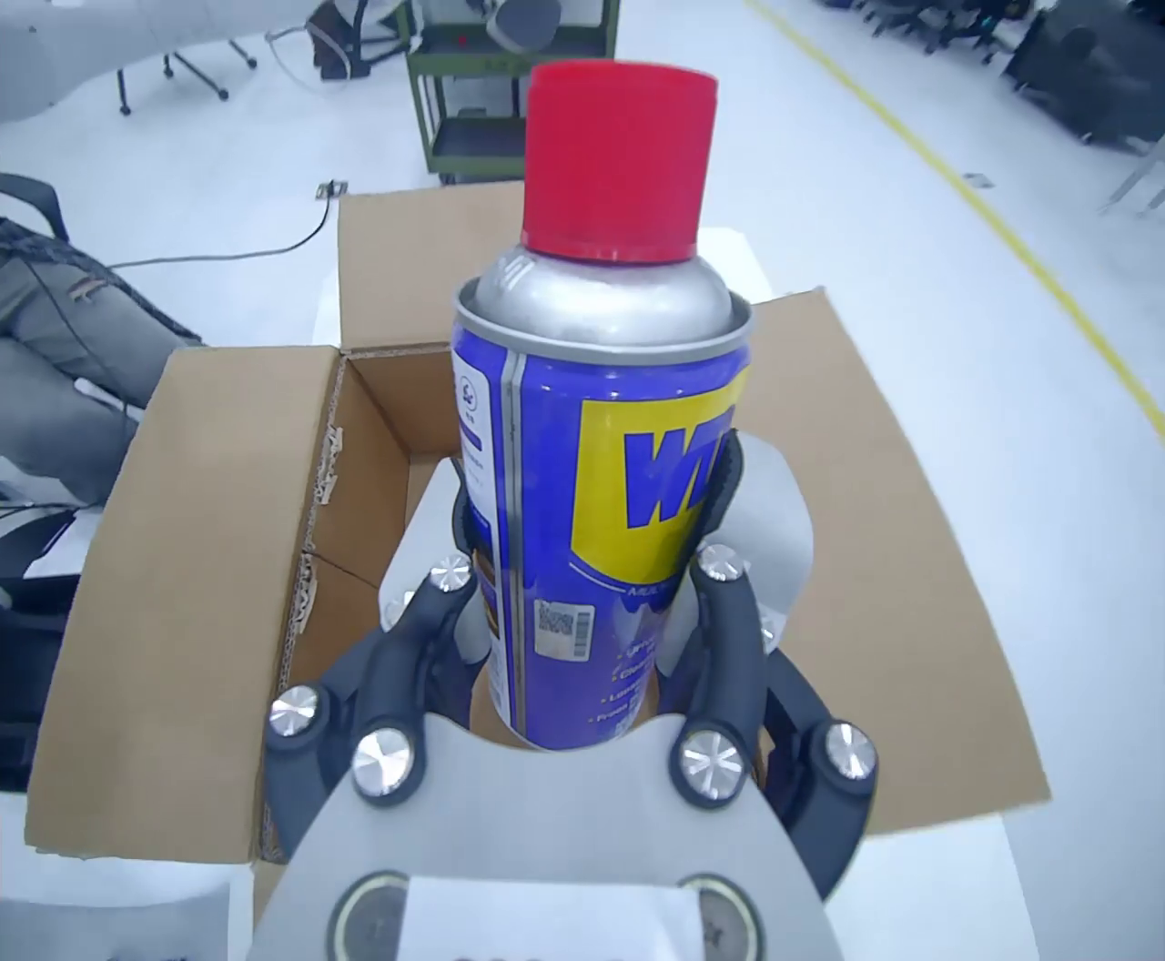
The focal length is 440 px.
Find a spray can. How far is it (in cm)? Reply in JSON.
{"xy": [601, 351], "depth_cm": 6.7}
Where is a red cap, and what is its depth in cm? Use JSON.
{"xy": [616, 138], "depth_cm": 6.3}
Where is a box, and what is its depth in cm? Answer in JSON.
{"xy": [277, 471], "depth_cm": 26.3}
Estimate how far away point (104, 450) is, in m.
0.693
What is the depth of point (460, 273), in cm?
31.9
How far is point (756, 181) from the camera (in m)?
1.764
